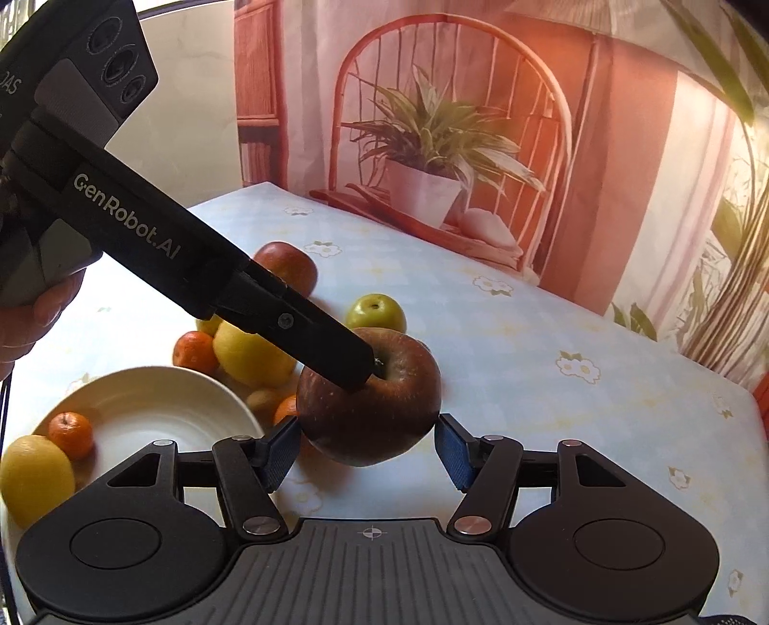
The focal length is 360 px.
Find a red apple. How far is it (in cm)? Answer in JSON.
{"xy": [369, 426], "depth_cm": 12.3}
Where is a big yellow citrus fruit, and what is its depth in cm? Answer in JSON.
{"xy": [249, 359], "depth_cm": 22.5}
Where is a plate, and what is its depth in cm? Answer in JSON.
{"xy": [132, 408], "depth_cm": 21.9}
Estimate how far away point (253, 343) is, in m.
0.226
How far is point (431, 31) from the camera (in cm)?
35.6
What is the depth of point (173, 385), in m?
0.223
